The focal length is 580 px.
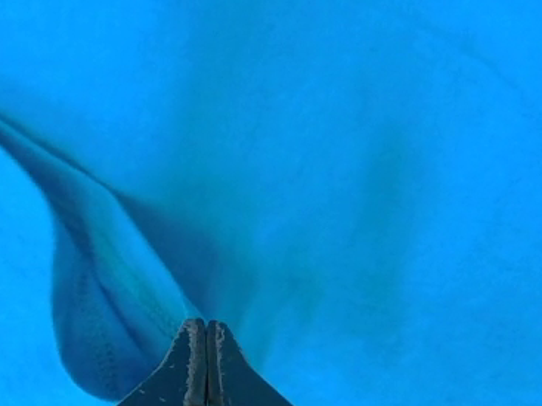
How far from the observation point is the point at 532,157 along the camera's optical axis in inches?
6.73

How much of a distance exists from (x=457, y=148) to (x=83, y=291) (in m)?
0.119

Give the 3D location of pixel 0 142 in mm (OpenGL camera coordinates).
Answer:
(-82, 19, -170)

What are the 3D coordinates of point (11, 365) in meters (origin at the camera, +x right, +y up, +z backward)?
(-0.085, -0.053, -0.178)

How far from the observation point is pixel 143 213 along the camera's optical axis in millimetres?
175

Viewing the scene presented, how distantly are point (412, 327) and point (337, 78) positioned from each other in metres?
0.077

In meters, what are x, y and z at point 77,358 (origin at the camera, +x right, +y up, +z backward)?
(-0.061, -0.049, -0.174)

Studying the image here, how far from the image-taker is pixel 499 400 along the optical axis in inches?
7.15

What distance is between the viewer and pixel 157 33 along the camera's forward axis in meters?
0.167

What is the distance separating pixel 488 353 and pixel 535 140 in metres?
0.064

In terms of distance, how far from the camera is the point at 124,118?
0.560 ft

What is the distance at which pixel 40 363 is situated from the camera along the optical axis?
0.178 metres

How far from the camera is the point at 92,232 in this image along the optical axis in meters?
0.174

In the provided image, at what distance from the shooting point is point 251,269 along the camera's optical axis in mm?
177

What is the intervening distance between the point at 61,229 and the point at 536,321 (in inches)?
5.76

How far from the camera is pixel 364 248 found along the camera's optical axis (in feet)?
0.576

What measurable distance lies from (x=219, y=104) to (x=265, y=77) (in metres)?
0.015
